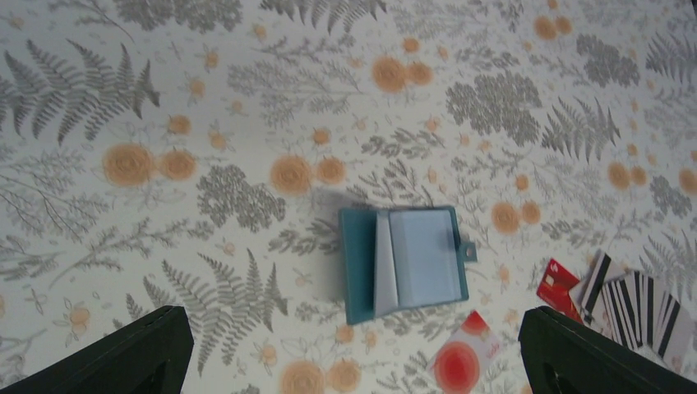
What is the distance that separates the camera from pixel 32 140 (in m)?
0.298

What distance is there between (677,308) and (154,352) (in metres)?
0.638

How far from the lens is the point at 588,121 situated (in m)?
0.506

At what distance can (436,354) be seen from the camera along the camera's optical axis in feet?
1.195

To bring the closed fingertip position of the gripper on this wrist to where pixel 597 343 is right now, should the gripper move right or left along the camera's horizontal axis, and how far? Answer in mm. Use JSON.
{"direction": "right", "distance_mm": 47}

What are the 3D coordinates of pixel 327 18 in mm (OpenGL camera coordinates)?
(-26, 206, -411)

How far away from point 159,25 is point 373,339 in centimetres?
37.7

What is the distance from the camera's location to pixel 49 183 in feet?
0.968

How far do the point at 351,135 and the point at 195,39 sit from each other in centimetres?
18.6

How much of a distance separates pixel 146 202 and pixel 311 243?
0.153 meters

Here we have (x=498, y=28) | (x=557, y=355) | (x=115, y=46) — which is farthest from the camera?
(x=498, y=28)

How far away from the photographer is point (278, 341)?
1.058ft

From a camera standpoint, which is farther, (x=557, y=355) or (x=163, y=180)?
(x=163, y=180)

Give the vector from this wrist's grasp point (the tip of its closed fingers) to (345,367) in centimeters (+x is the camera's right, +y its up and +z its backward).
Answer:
(-0.6, -12.8, -24.0)

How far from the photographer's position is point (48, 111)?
0.306m

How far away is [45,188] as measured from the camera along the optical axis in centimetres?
29.4

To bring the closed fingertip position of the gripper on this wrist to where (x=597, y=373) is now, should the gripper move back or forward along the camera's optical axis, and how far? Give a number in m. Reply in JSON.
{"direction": "back", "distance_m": 0.030}

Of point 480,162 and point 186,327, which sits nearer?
point 186,327

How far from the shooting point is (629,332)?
440mm

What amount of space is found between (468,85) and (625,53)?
1.054 feet

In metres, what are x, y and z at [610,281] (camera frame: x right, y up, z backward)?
(0.329, -0.109, -0.445)

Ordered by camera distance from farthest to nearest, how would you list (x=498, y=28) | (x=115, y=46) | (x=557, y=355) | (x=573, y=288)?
(x=498, y=28), (x=573, y=288), (x=115, y=46), (x=557, y=355)

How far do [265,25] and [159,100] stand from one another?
14.0cm

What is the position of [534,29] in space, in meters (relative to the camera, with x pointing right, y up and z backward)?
(0.268, 0.243, -0.512)

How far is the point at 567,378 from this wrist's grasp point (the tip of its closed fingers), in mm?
49

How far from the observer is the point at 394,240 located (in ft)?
1.204

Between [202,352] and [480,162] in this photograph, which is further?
[480,162]
